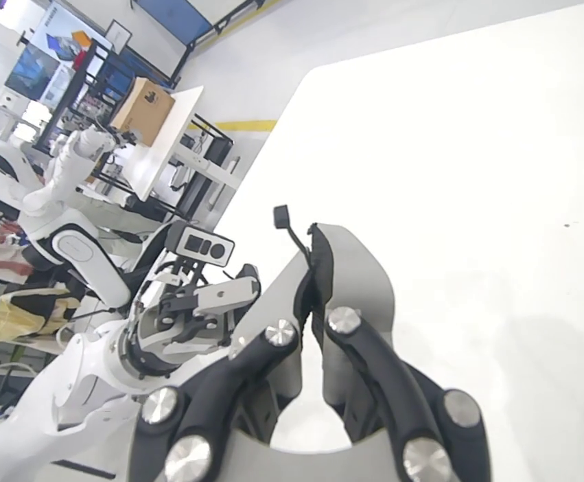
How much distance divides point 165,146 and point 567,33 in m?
1.485

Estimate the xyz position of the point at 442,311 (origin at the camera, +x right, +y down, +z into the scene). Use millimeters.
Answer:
(140, 64, 268)

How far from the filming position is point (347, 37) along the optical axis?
1805 mm

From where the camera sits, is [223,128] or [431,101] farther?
[223,128]

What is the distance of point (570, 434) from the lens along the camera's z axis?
17.8cm

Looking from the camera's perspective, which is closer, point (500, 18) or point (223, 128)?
point (500, 18)

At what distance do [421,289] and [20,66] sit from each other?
574.0cm

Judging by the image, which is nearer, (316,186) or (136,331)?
(136,331)

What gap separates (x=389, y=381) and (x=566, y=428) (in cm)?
21.2

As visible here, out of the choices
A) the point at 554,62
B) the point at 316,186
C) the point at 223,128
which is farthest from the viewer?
the point at 223,128

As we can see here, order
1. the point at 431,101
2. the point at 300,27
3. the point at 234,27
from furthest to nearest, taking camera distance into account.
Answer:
the point at 234,27, the point at 300,27, the point at 431,101

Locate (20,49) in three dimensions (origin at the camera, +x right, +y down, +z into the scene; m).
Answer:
(-3.503, -2.506, 4.422)

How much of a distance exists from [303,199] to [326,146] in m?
0.095

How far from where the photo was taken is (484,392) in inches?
8.65

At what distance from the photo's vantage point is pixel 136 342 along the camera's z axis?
287mm

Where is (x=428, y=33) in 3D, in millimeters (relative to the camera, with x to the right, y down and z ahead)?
(618, -917, 1339)

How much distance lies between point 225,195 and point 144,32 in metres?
3.749

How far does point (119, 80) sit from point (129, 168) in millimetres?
1976

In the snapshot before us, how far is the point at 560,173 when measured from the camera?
0.241m

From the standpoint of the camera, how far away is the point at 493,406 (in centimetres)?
21.2

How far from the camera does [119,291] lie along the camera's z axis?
5.838 ft

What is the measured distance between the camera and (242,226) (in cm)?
59.1

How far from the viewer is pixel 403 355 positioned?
277 mm
